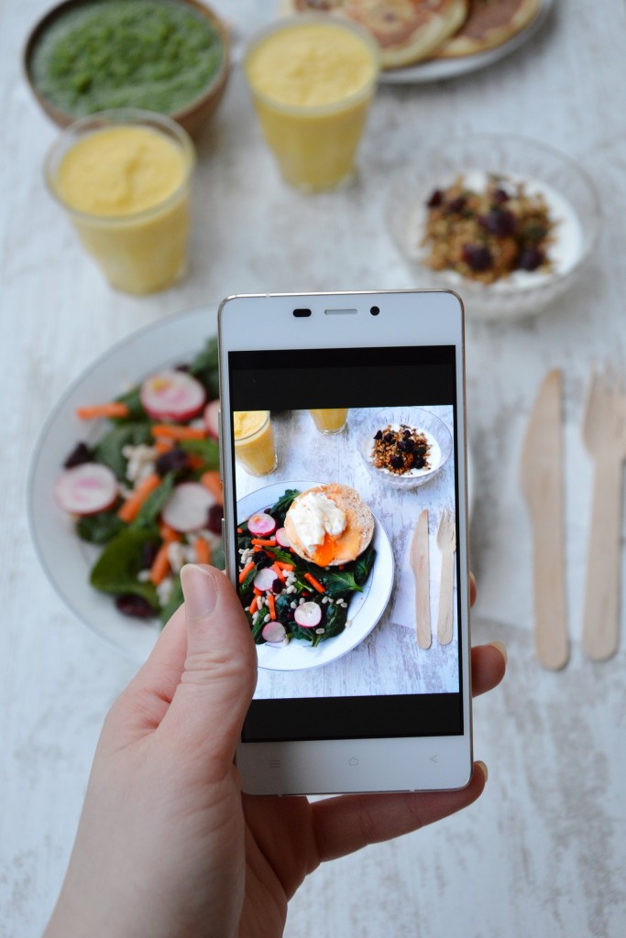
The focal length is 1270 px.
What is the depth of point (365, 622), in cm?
55.1
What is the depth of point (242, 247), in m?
0.824
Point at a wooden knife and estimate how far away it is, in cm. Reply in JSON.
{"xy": [548, 520], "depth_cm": 70.7}
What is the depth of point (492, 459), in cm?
73.5
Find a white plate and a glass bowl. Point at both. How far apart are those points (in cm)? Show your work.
White plate: pixel (67, 435), depth ≈ 72.0 cm
Glass bowl: pixel (512, 169), depth ≈ 82.4 cm
Offset in the image plane ≈ 32.1 cm
Depth offset = 82.4 − 72.0 = 10.4 cm
Distance = √(offset in the image plane² + depth offset²) = √(32.1² + 10.4²) = 33.7 cm
